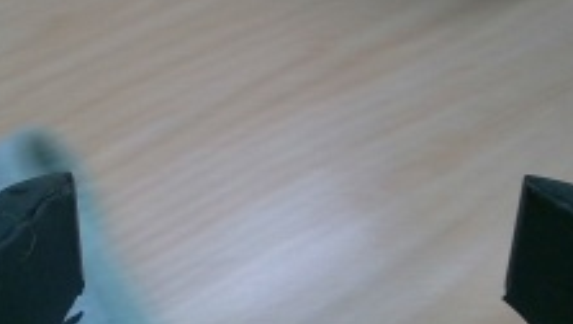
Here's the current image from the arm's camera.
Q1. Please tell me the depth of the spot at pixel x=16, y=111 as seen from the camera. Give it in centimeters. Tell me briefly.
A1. Depth: 22.8 centimeters.

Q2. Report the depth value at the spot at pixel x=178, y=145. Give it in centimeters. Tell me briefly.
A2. 22.0 centimeters, roughly.

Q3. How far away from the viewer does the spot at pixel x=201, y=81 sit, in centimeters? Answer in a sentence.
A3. The depth is 24.4 centimeters.

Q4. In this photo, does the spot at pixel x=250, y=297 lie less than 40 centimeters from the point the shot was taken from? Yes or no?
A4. yes

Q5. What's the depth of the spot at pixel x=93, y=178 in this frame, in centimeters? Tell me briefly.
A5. Somewhere near 20.7 centimeters.

